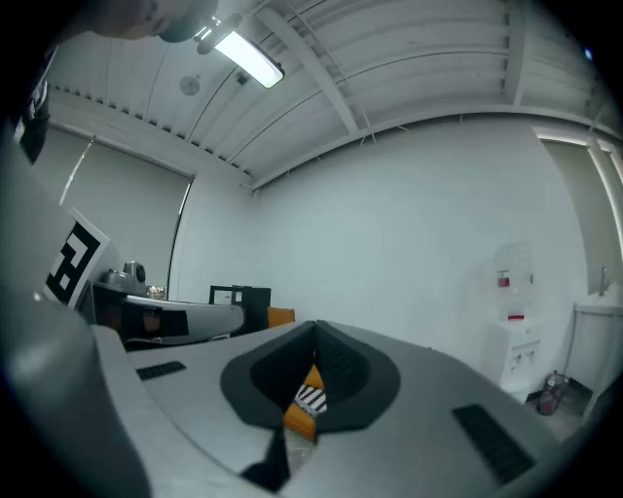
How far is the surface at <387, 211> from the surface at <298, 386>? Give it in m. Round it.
1.4
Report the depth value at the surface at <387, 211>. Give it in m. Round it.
1.2
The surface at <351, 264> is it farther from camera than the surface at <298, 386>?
Yes
